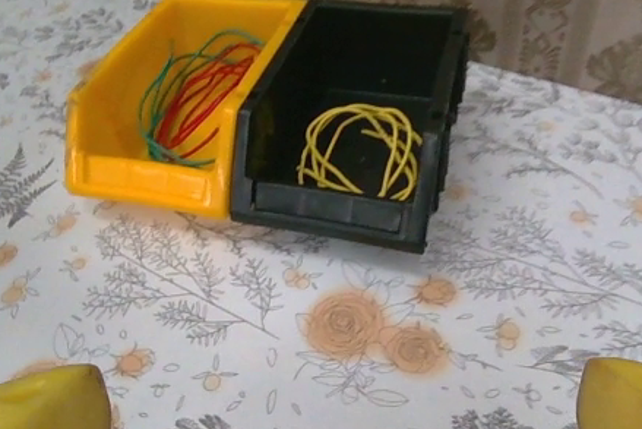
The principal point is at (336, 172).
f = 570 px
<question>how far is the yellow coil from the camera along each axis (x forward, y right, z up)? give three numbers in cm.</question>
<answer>(42.1, 4.1, 3.2)</answer>
